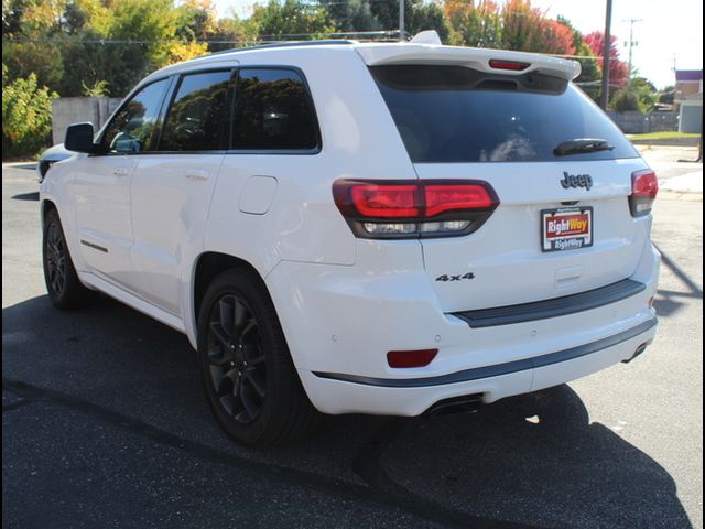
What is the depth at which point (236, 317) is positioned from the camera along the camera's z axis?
11.2 ft

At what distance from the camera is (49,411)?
12.9 feet

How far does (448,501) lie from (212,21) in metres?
46.6

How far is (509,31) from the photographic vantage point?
39.1 meters

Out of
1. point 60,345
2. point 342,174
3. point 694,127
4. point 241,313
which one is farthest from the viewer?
point 694,127

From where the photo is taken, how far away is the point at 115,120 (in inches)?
195

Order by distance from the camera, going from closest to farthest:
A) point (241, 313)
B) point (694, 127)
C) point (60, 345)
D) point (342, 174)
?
1. point (342, 174)
2. point (241, 313)
3. point (60, 345)
4. point (694, 127)

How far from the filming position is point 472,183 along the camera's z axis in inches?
110

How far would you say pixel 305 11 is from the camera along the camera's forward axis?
1861 inches

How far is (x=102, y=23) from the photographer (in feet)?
108

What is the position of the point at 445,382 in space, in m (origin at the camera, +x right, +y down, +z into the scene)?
(0.36, 0.46, 2.80)

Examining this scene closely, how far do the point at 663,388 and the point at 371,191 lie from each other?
2549mm

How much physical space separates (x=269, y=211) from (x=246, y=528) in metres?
1.30

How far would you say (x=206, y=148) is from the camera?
3.77 m

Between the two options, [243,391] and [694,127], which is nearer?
[243,391]

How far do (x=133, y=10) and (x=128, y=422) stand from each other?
104ft

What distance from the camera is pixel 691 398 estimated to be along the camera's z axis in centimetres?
411

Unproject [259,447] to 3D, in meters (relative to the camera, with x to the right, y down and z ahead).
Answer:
(-0.44, 0.87, 3.39)

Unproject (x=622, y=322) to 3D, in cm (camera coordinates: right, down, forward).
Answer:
(127, 27, 337)

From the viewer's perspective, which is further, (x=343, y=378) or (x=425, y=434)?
(x=425, y=434)

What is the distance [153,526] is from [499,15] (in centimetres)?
3961

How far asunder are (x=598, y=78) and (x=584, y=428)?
244ft

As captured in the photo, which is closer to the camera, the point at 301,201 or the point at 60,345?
the point at 301,201
